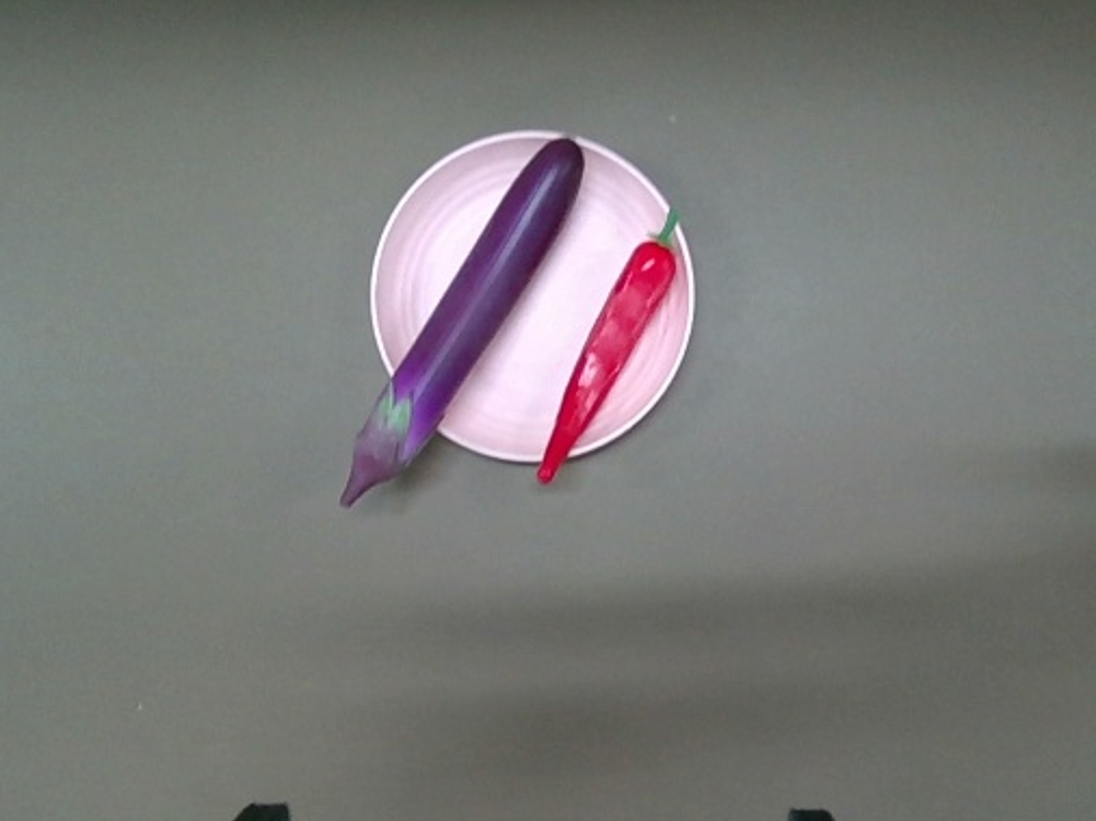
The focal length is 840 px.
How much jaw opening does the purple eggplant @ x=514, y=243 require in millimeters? ~35 mm
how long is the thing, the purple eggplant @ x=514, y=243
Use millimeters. ~247 mm
